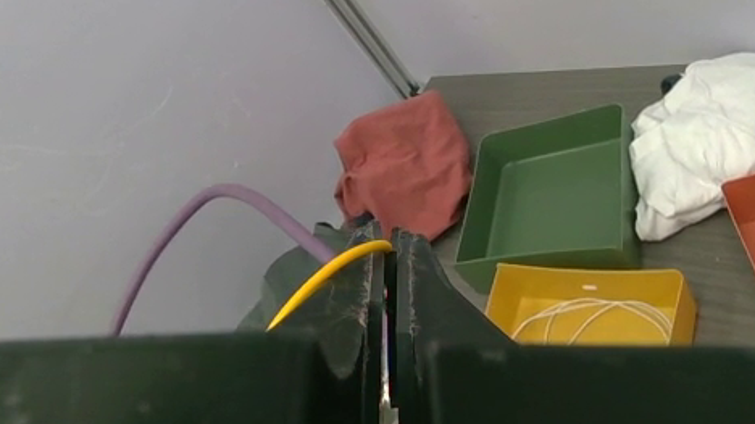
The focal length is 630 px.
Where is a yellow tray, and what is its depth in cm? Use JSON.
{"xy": [525, 290], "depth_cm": 66.2}
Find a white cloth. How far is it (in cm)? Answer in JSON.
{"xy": [739, 116], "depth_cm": 60.2}
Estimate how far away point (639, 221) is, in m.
0.629
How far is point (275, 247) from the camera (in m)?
0.935
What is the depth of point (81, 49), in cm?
72.3
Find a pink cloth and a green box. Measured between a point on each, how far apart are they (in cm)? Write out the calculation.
Pink cloth: pixel (407, 174), depth ≈ 80.0 cm
Green box: pixel (554, 194), depth ≈ 75.0 cm
Offset across the image ≈ 17.6 cm
Depth offset = 80.0 - 75.0 = 5.0 cm
Total distance = sqrt(offset across the image^2 + depth offset^2) = sqrt(17.6^2 + 5.0^2) = 18.3 cm
